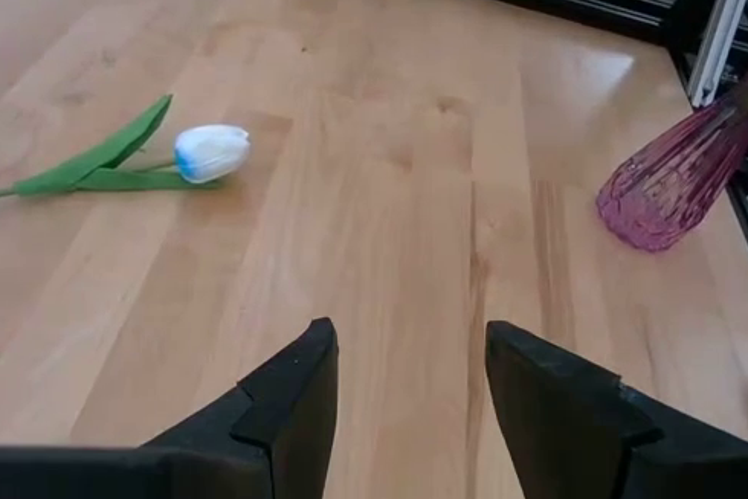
If the purple vase were pushed to the left in the image, would it end up nearer the photo's centre?
Yes.
If you were moving the purple vase instead, would you move it right or left, as the camera sees it, to put it dead centre?
Left.
